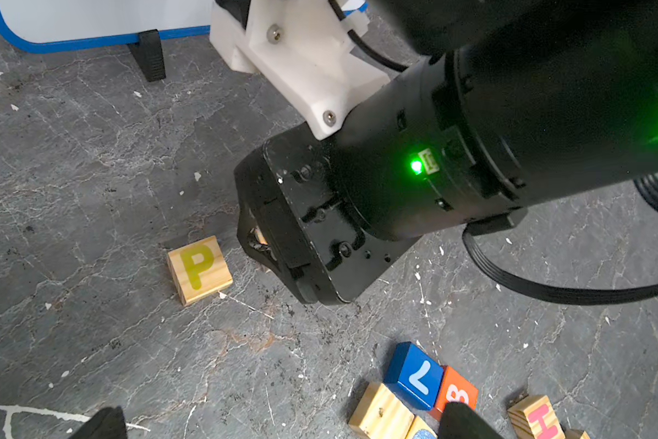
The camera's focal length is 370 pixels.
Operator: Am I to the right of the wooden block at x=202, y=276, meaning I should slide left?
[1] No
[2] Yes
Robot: [2]
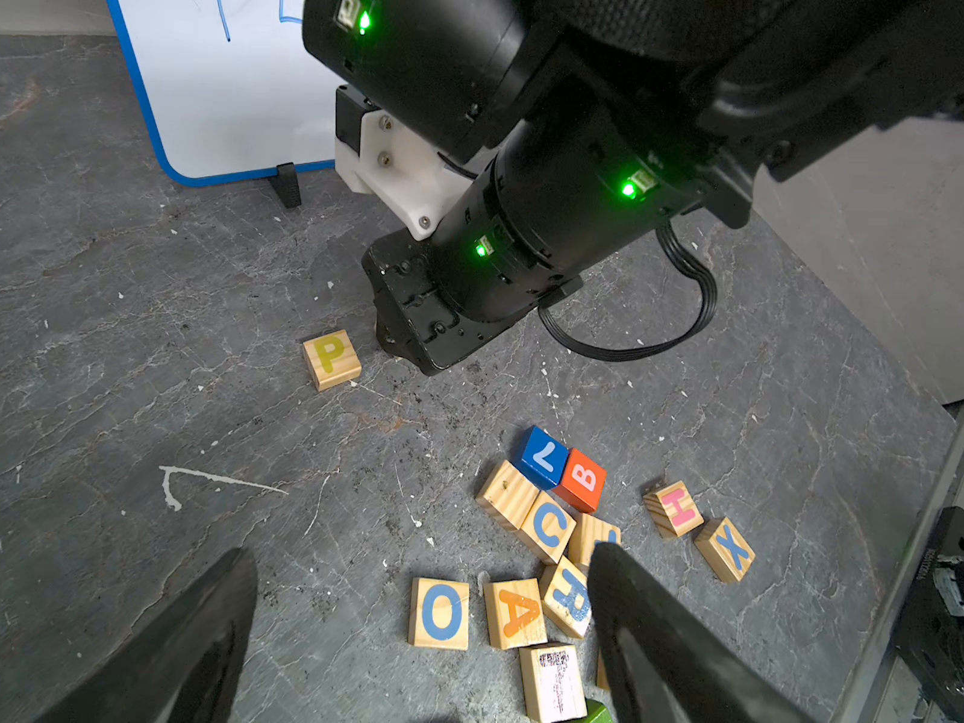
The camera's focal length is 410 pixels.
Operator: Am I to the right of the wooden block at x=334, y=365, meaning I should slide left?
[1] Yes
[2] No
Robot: [1]
